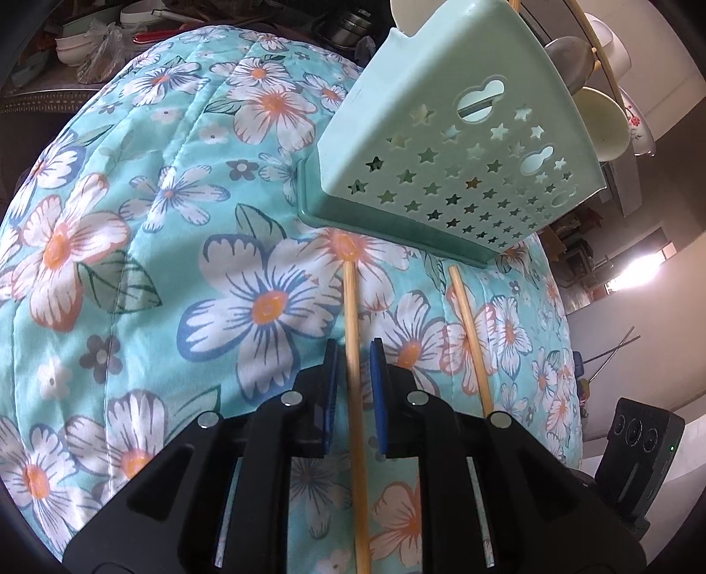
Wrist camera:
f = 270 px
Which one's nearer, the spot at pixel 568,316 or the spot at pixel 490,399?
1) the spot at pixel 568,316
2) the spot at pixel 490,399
2
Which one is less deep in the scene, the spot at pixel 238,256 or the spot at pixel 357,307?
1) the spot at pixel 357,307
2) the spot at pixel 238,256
2
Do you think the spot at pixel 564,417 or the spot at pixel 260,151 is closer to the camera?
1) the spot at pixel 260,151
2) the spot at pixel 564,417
1
